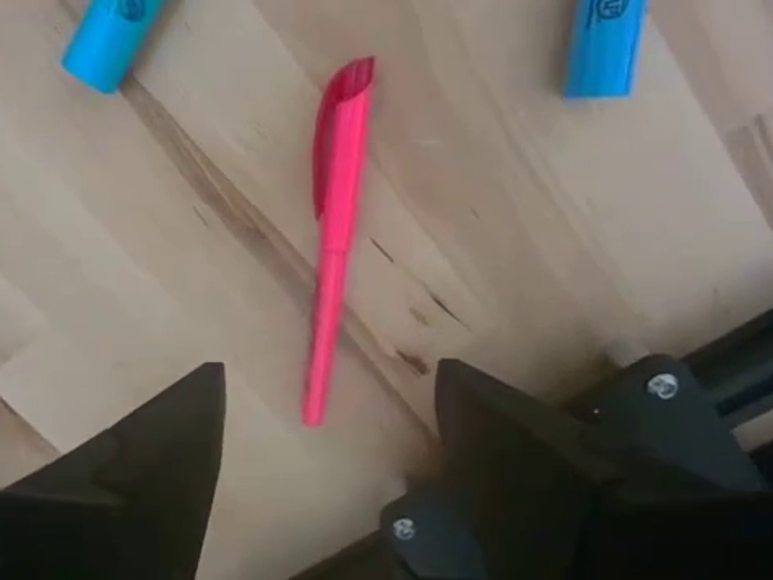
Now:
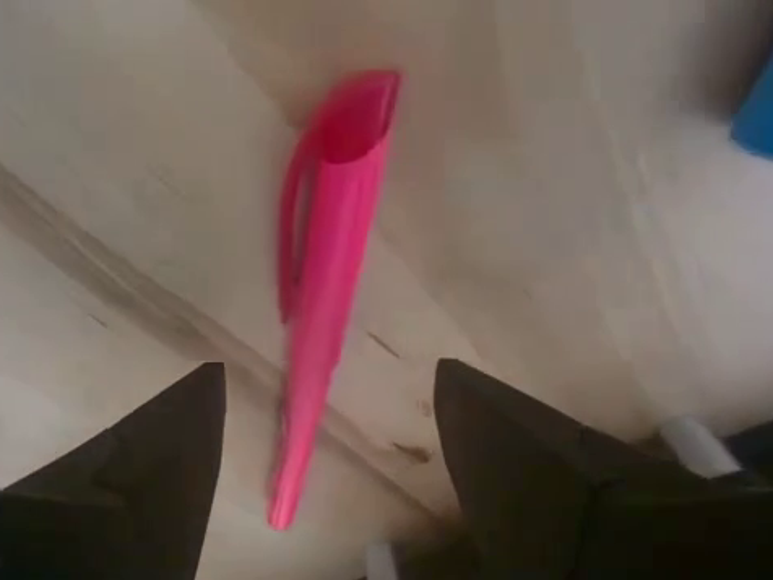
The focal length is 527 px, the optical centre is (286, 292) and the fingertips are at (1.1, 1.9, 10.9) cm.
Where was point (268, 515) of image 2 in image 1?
[304, 409]
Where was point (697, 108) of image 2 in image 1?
[540, 85]
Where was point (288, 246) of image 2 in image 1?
[318, 167]
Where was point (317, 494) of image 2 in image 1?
[340, 398]
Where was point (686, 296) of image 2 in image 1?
[585, 220]
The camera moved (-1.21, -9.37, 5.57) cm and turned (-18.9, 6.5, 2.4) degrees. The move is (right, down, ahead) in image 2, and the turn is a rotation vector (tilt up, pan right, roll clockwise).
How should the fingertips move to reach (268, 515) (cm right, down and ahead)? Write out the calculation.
Same point in image 1: (304, 409)
Lens distortion: small
With the camera's turn undone = (304, 409) rotated by (18.9, -6.5, -2.4) degrees = (245, 233)
Shift in y = 233 - 515 = -282 px
Pixels from centre = 233 - 292 = -59 px
Depth = (focal length * move down - pixels from centre * move ahead) / shift = (527 * (-9.37) - (-59) * 5.57) / (-282) = (-4937.99 - (-328.63)) / (-282) = -4609.36 / (-282) = 16.3 cm
Right of the camera = (x - centre x) * depth / focal length = (268 - 286) * 16.3 / 527 = -0.6 cm
Down from the camera = (y - centre y) * depth / focal length = (515 - 292) * 16.3 / 527 = 6.9 cm
From the fingertips = (right, down, depth) - fingertips = (-0.6, 6.9, 16.3) - (1.1, 1.9, 10.9) = (-1.7, 5.0, 5.4) cm
If I closed now, would that point be between the fingertips? no
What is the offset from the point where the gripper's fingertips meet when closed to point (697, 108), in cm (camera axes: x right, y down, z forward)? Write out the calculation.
Same point in image 1: (540, 85)
Lens distortion: small
With the camera's turn undone = (540, 85) rotated by (18.9, -6.5, -2.4) degrees = (501, -149)
Shift in y = -149 - 108 = -257 px
Pixels from centre = -149 - 292 = -441 px
Depth = (focal length * move down - pixels from centre * move ahead) / shift = (527 * (-9.37) - (-441) * 5.57) / (-257) = (-4937.99 - (-2456.37)) / (-257) = -2481.62 / (-257) = 9.7 cm
Right of the camera = (x - centre x) * depth / focal length = (697 - 286) * 9.7 / 527 = 7.6 cm
Down from the camera = (y - centre y) * depth / focal length = (108 - 292) * 9.7 / 527 = -3.4 cm
From the fingertips = (right, down, depth) - fingertips = (7.6, -3.4, 9.7) - (1.1, 1.9, 10.9) = (6.5, -5.3, -1.2) cm
If I closed now, would that point be between the fingertips? no
